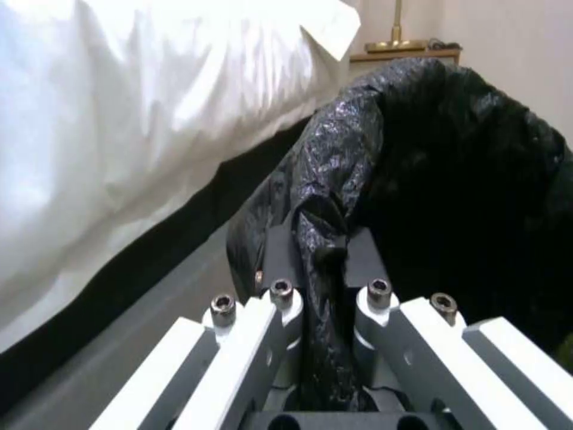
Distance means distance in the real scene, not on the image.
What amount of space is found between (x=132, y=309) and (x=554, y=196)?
18.43 inches

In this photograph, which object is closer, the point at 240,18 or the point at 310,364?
the point at 310,364

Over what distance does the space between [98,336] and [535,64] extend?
1.490 m

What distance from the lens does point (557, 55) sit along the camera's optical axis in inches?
42.27

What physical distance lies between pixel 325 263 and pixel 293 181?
3.1 centimetres

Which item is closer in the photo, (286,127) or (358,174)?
(358,174)

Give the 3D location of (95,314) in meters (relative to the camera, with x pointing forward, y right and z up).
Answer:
(0.367, -0.242, -0.091)

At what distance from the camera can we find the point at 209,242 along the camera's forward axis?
57.3 cm

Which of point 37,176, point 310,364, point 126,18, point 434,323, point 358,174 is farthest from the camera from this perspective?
point 126,18

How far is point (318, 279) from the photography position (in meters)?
0.099

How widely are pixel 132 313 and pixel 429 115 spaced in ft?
1.375

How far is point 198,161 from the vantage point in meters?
0.453

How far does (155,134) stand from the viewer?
359 millimetres

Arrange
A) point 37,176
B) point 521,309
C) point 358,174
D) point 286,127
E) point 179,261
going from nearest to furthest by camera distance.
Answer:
1. point 358,174
2. point 521,309
3. point 37,176
4. point 179,261
5. point 286,127

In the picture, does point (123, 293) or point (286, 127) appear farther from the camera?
point (286, 127)

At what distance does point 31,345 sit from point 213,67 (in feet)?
1.141

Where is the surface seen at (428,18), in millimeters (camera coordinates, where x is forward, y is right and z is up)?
(1202, 579, 618)

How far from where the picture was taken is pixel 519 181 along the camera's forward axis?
0.608 feet

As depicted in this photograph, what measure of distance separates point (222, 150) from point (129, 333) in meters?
0.256

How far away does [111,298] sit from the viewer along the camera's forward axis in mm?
384

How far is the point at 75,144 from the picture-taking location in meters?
0.270

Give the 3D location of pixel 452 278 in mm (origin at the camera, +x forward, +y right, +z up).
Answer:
(215, 120, -33)

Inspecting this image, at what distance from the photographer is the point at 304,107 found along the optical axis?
2.802ft
